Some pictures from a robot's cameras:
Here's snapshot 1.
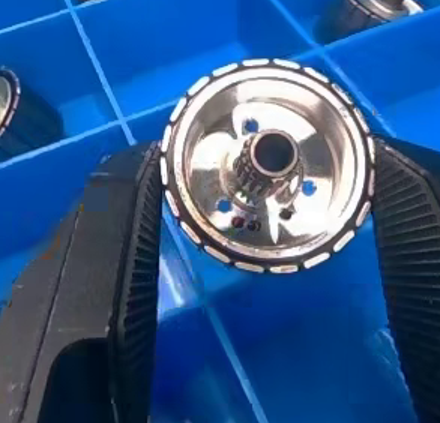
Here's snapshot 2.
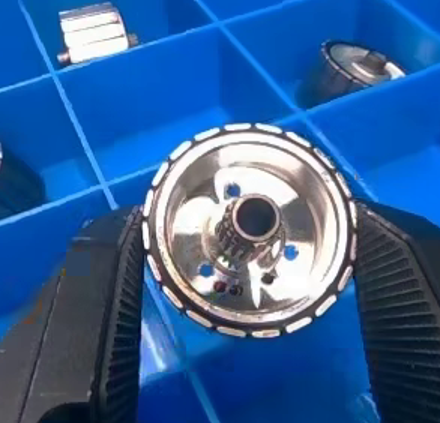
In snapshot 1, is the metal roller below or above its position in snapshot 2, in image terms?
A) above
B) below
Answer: A
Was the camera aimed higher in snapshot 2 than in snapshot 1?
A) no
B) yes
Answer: B
